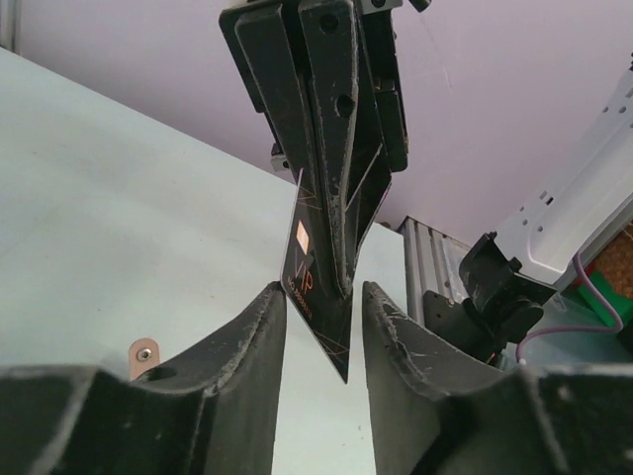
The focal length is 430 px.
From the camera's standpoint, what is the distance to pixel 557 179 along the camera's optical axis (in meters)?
0.387

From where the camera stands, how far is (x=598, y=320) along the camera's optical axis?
0.731 m

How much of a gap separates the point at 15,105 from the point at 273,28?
51.9 centimetres

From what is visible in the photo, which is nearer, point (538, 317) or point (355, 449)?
point (355, 449)

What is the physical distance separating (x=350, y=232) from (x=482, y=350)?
0.332 metres

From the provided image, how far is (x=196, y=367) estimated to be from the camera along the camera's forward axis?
0.247 ft

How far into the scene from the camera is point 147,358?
313 mm

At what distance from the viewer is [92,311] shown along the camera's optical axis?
35.1 centimetres

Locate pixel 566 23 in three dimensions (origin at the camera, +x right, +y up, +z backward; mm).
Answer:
(351, 301, -583)

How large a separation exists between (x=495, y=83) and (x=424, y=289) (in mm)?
332

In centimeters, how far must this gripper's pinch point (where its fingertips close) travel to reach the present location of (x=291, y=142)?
7.3

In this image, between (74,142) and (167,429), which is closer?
(167,429)

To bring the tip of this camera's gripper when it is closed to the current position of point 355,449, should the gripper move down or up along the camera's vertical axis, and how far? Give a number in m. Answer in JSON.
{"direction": "down", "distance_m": 0.158}

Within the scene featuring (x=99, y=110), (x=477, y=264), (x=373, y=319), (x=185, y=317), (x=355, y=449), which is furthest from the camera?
(x=99, y=110)

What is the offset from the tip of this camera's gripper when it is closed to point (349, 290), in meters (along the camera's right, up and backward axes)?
(0.013, -0.006, -0.041)

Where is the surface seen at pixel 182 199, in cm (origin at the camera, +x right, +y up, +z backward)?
(-16.5, 4.7, -52.7)

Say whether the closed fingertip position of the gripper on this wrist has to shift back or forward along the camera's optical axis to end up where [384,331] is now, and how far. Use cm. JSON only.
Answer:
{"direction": "back", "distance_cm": 5.3}

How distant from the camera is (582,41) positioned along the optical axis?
59.1cm

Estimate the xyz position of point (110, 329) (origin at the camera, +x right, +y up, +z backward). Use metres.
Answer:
(-0.167, -0.074, -0.346)

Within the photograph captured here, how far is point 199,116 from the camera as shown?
0.721 m

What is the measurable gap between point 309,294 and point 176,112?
2.141 feet

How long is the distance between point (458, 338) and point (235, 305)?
0.804 ft

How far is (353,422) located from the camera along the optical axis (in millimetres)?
370

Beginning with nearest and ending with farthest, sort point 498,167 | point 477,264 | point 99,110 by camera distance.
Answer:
1. point 477,264
2. point 99,110
3. point 498,167

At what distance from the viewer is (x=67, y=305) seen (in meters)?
0.347

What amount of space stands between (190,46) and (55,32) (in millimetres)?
220

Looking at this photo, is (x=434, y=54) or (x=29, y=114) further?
(x=434, y=54)
